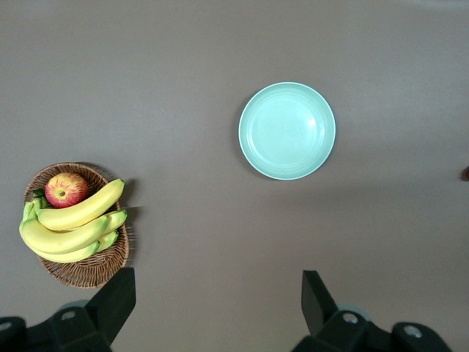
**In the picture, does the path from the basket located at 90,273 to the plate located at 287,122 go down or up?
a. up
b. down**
a. up

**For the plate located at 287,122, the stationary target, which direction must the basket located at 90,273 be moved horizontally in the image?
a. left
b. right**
b. right

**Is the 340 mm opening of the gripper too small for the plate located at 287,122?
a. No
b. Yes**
a. No

